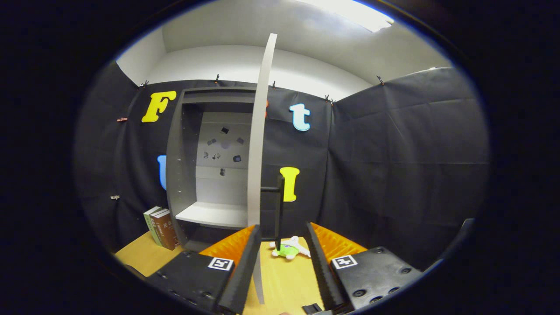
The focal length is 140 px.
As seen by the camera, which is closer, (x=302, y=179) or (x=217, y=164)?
(x=217, y=164)

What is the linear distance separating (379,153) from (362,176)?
0.198m

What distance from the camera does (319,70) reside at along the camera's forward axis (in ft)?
3.758

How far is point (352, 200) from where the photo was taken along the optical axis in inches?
33.72

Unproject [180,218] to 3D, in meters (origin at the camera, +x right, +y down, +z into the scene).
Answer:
(-0.419, 0.260, 0.435)

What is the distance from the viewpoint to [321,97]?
109.7 cm

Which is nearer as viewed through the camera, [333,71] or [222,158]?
[222,158]

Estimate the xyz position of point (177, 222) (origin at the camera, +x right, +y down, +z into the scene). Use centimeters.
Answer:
(-46.1, 29.5, 44.9)

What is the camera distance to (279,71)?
103.3cm

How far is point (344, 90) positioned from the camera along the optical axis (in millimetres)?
1193

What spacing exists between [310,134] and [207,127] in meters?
0.706

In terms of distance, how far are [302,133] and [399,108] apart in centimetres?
70.2

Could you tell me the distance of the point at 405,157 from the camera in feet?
1.782

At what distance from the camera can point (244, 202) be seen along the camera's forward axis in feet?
2.487

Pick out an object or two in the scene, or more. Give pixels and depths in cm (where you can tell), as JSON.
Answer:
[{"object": "toy", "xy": [289, 249], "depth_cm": 66.4}, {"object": "pale shelf", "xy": [212, 214], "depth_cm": 54.7}, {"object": "door", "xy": [260, 131]}, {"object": "wooden table", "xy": [139, 258]}, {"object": "cabinet", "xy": [179, 166], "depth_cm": 50.2}]

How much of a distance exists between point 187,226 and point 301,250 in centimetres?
64.6

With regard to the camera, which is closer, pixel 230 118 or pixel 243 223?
pixel 243 223

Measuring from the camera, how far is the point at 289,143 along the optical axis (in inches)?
39.18
